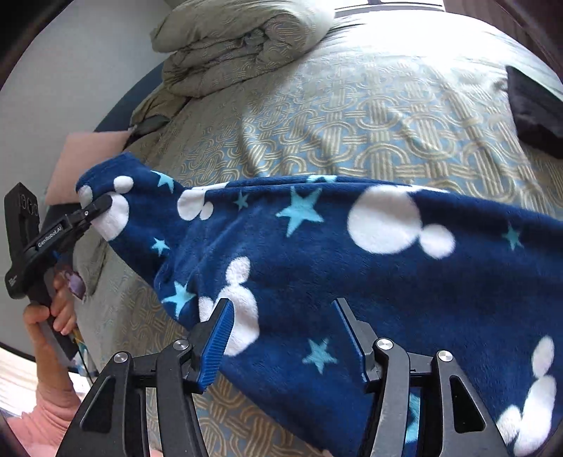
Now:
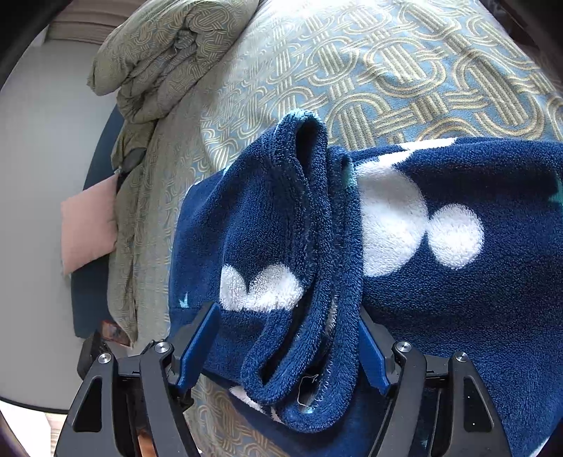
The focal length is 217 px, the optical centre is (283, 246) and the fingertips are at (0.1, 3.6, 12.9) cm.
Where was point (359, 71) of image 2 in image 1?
[397, 129]
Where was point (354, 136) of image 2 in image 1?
[379, 172]
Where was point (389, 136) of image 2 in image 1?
[404, 179]
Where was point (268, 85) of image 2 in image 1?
[320, 111]
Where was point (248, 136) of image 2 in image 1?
[289, 144]
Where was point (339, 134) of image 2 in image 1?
[368, 167]
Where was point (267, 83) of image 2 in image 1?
[320, 109]
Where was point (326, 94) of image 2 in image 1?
[366, 136]
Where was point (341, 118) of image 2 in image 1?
[373, 157]
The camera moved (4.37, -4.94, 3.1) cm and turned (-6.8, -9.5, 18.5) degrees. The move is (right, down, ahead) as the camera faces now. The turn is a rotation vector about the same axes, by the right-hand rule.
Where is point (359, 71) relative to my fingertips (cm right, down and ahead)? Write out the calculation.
Same point in image 1: (397, 129)
Lens distortion: noticeable, but triangulation still works here
Without the rotation = (397, 129) rotated by (6.8, 9.5, -18.5) degrees = (402, 36)
Parallax in x = 402 − 359 = 43 px
Pixels from centre = 402 − 283 = 119 px
Depth = (focal length × move right − pixels from centre × move ahead) ÷ parallax = (217 × 4.37 − 119 × 3.1) ÷ 43 = (948.29 − 368.9) ÷ 43 = 579.39 ÷ 43 = 13.5 cm
Right of the camera ≈ 6.7 cm
Down from the camera ≈ -15.4 cm
From the fingertips = (right, down, depth) − fingertips = (6.7, -15.4, 13.5) − (0.1, 3.6, 12.9) = (6.6, -19.0, 0.6) cm
Between the fingers? no
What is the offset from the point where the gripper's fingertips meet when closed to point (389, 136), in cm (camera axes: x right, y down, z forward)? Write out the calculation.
Same point in image 1: (404, 179)
Lens distortion: too large to triangulate
Depth ≈ 11.9 cm
Right of the camera ≈ 7.0 cm
Down from the camera ≈ -7.3 cm
From the fingertips = (right, down, depth) − fingertips = (7.0, -7.3, 11.9) − (0.1, 3.6, 12.9) = (6.9, -10.9, -1.0) cm
Between the fingers? no
